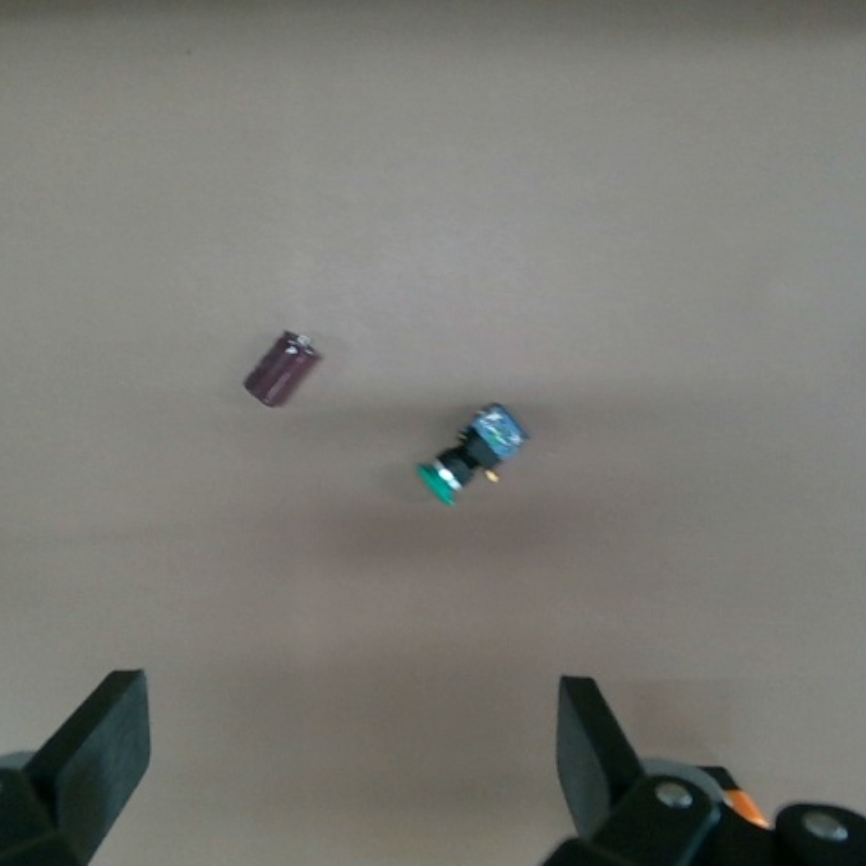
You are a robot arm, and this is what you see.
- offset from gripper axis to the green-capped push button at x=471, y=455: right 6 cm; up 1 cm
- sideways and up-down end effector shift to the small maroon cylinder at x=282, y=367: left 7 cm; up 7 cm
- TCP to the small maroon cylinder at x=282, y=367 along tool axis: 35 cm
